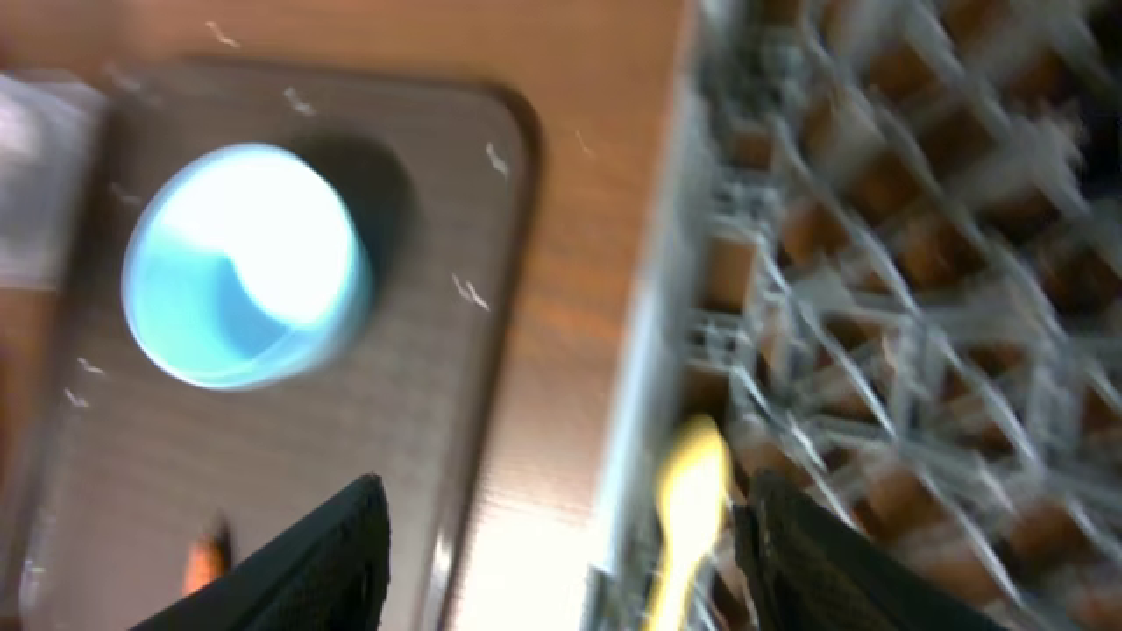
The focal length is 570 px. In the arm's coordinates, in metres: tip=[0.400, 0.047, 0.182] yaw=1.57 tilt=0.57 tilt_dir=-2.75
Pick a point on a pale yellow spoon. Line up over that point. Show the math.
Pale yellow spoon: pixel (695, 472)
Going straight down, the gripper lands at: (625, 448)
Gap right in the picture: about 0.021 m
Gap up in the picture: about -0.017 m
Picture right, in the arm's axes = (cos(yaw), sin(yaw)) = (cos(1.57), sin(1.57)) = (0.001, 1.000)
Picture up, in the arm's axes = (-sin(yaw), cos(yaw)) = (-1.000, 0.001)
Move = gap right * picture right + gap up * picture up = 0.021 * (0.001, 1.000) + (-0.017) * (-1.000, 0.001) = (0.017, 0.021) m
Target = tip + move = (0.400, 0.047) + (0.017, 0.021) = (0.417, 0.068) m
Distance to move = sqrt(0.017^2 + 0.021^2) = 0.027 m
Lined up already (within 0.02 m)? 0.027 >= 0.02, so no
